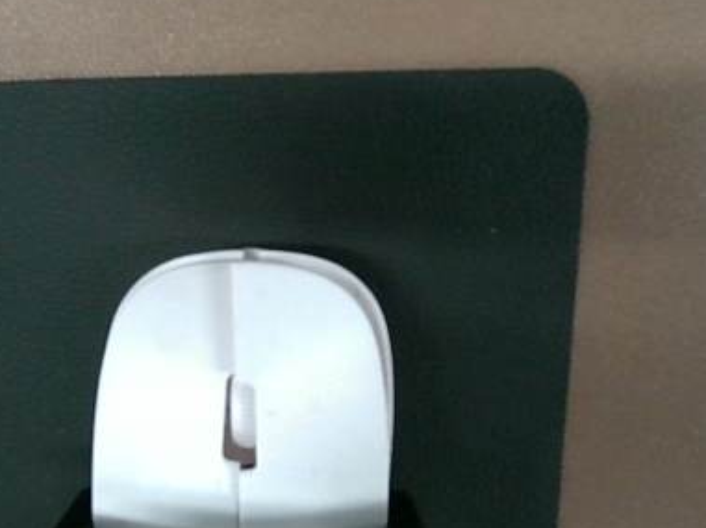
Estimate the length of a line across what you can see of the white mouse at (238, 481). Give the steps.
True size ≈ 5.4 cm
Endpoints: (93, 481), (388, 481)
Size in the image = 388 - 93 = 295 px
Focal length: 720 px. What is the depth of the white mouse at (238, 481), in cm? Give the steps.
Distance = focal length * true size / size in the image = 720 * 5.4 / 295 = 13.2 cm
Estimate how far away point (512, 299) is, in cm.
15.3
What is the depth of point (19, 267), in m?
0.156
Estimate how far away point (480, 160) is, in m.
0.147
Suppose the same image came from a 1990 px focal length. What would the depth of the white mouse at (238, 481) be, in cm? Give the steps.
Distance = focal length * true size / size in the image = 1990 * 5.4 / 295 = 36.4 cm
